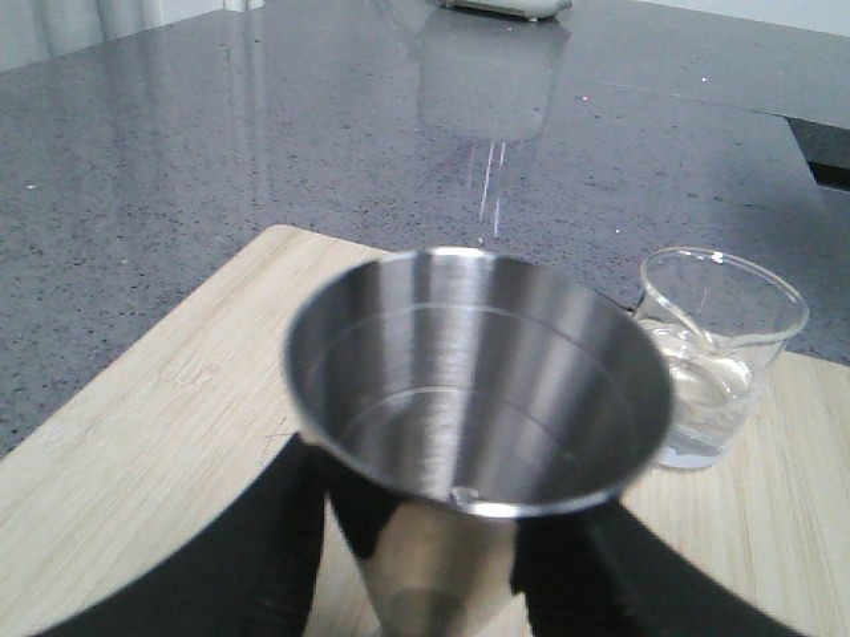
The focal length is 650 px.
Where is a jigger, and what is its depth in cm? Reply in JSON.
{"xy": [485, 401], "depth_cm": 10.7}
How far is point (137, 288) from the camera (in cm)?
30.4
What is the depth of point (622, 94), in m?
0.680
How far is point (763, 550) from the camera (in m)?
0.202
